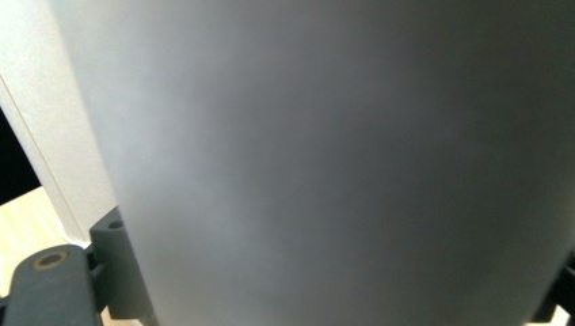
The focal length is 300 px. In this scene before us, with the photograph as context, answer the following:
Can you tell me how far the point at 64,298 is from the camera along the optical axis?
5.7 cm

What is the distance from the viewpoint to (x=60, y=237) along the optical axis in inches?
12.94

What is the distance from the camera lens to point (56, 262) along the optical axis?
6.6 centimetres

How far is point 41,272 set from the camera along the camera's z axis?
0.207ft

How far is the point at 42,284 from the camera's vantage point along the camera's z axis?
6.0cm

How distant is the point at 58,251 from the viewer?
0.227 ft
